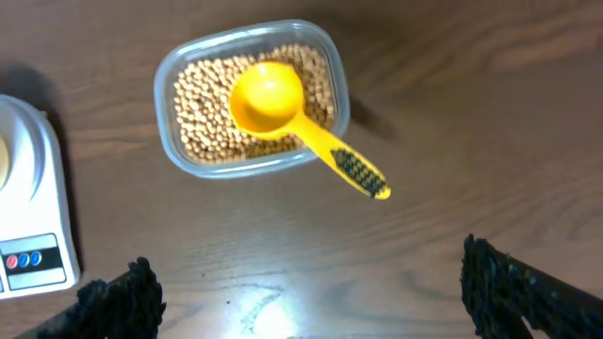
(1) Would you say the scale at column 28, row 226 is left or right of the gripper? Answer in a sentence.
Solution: Relative to the gripper, the scale at column 28, row 226 is on the left.
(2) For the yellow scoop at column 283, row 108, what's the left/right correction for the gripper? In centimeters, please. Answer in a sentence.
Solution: For the fingers to line up with the yellow scoop at column 283, row 108, the hand should shift 1.4 centimeters left.
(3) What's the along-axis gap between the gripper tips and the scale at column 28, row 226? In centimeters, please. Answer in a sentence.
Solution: The fingertips would come level with the scale at column 28, row 226 after a forward move of 18.9 centimeters.
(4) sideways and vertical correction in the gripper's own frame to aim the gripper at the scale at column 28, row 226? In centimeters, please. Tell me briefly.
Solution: The gripper should go 28.4 centimeters left and 11.7 centimeters down.
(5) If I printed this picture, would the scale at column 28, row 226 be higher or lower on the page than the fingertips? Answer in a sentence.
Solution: The scale at column 28, row 226 is higher in the picture.
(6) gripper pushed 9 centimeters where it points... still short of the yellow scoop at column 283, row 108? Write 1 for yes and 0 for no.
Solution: 1
